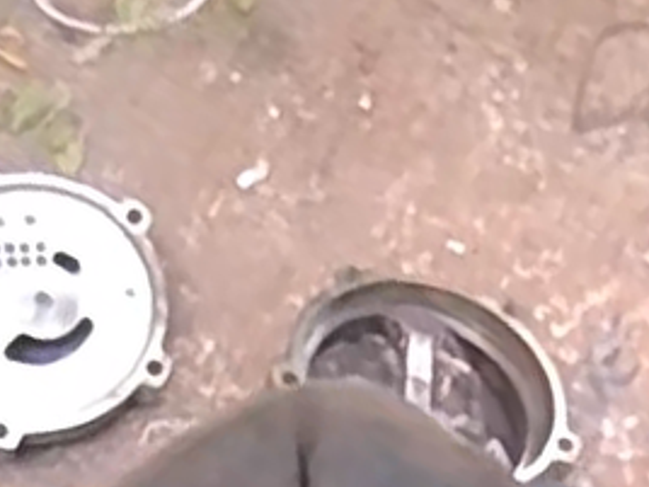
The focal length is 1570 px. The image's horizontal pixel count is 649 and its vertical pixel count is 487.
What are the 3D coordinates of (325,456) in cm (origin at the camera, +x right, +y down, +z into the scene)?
(0.0, 2.0, 15.0)

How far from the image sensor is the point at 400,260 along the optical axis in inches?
40.54

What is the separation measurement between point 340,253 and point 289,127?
109 millimetres

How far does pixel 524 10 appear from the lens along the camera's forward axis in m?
1.152

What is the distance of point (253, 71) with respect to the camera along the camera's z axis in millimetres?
1117

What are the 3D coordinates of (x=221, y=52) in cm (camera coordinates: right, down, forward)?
(-7.4, -13.7, 112.6)

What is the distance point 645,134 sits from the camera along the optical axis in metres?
1.094

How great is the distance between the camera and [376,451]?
0.492 ft

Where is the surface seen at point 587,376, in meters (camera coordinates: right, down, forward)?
(0.165, 0.084, 0.993)

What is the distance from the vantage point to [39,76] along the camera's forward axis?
1108mm

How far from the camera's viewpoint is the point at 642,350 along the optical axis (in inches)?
39.39

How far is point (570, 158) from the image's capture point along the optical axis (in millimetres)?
1081

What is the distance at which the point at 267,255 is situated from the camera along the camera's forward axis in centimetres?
103.2
